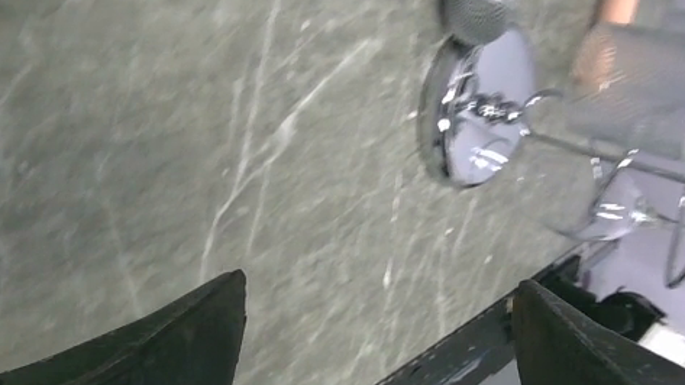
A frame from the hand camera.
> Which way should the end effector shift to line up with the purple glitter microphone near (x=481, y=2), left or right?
Right.
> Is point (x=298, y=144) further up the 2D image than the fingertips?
Yes.
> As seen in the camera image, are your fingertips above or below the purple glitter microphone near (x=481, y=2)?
Below.
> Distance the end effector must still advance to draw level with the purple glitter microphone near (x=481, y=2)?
28.1 cm.
